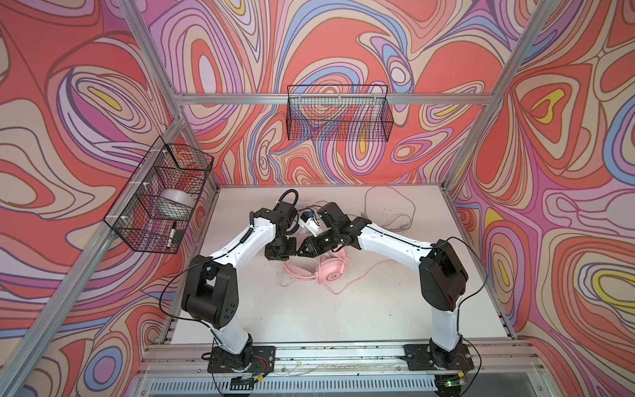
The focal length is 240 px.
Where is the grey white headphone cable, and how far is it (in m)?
(414, 211), 1.141 m
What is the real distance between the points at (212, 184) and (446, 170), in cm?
118.8
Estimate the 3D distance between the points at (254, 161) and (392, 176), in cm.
69.3
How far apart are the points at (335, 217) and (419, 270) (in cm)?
27.5
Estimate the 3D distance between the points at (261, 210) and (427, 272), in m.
0.430
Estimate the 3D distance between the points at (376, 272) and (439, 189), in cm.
60.5
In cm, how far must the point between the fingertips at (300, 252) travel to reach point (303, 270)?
6.6
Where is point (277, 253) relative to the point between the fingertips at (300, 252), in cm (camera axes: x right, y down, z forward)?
-6.6, -1.1, -6.7
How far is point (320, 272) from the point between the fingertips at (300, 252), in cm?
10.5
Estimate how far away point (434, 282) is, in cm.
49.0
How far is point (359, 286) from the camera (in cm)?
90.0
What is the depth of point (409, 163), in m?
1.197
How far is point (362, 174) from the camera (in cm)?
124.6
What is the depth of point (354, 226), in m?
0.661
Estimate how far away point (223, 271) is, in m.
0.457
